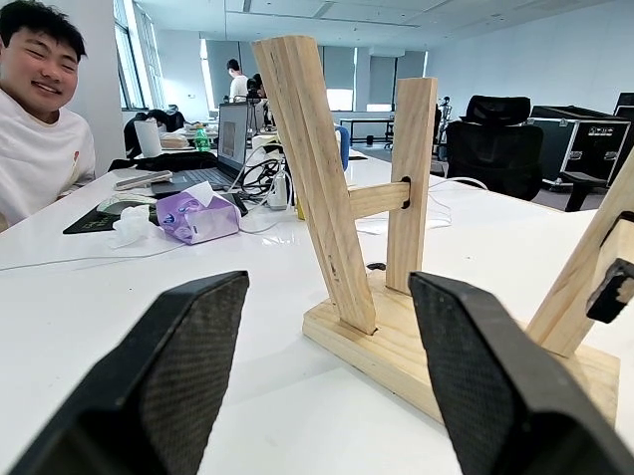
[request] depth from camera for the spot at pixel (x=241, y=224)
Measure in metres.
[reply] 0.635 m.
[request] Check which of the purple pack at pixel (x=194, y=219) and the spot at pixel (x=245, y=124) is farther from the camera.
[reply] The spot at pixel (x=245, y=124).
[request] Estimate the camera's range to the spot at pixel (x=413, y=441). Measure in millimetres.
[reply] 188 mm.
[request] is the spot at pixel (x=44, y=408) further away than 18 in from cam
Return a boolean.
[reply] False
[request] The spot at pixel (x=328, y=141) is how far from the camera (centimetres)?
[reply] 19.7 cm.
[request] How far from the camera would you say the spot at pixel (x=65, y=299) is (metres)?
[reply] 0.371 m.
